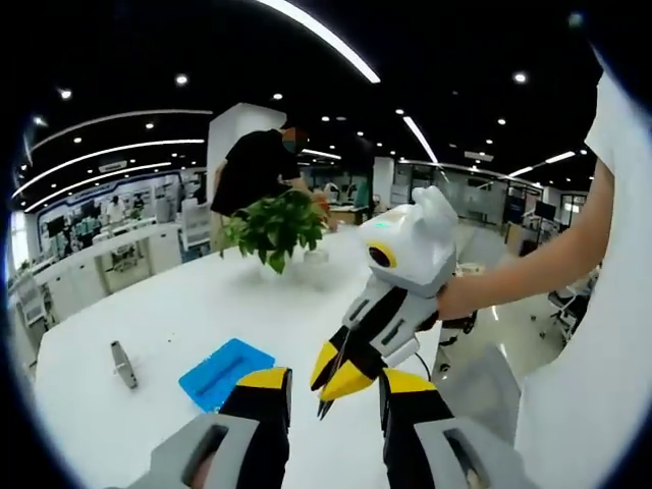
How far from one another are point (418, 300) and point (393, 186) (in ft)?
20.140

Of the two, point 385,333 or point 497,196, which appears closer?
point 385,333

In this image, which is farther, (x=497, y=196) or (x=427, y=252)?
(x=497, y=196)

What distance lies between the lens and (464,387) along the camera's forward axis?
0.271 m

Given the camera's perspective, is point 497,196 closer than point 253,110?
No

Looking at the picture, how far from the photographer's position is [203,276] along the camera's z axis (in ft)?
2.565

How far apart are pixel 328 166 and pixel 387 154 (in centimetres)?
177.9

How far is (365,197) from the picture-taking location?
5.956ft

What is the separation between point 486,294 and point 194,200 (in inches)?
128.87

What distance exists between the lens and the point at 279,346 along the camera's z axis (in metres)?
0.459

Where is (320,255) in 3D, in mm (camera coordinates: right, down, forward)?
(-53, -29, 663)

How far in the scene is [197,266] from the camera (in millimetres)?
881

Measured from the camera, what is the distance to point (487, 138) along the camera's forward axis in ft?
10.785

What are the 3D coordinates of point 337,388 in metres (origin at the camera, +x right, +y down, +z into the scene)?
(0.000, 0.102, 0.155)

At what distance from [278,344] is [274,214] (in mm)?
404

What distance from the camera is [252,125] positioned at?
2.627 m

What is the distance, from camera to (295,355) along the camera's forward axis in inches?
17.31
